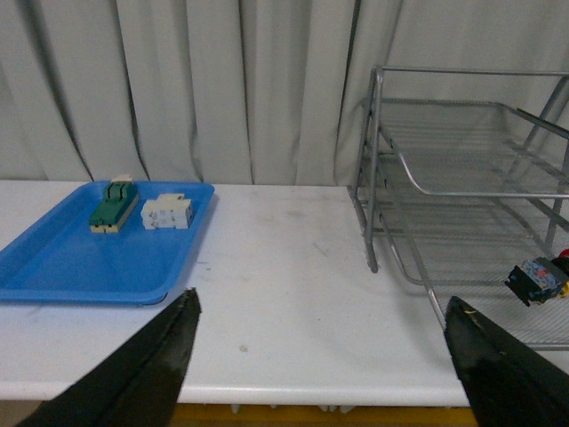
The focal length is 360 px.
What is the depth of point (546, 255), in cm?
54.4
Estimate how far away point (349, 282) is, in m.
0.49
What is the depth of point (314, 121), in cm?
64.3
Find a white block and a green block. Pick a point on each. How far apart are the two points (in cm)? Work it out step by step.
White block: at (167, 213), depth ~ 57.8 cm
Green block: at (112, 207), depth ~ 59.6 cm
Offset in the image plane ~ 10.0 cm
Depth offset = 59.6 - 57.8 = 1.8 cm
Total distance = sqrt(offset in the image plane**2 + depth offset**2) = sqrt(10.0**2 + 1.8**2) = 10.2 cm
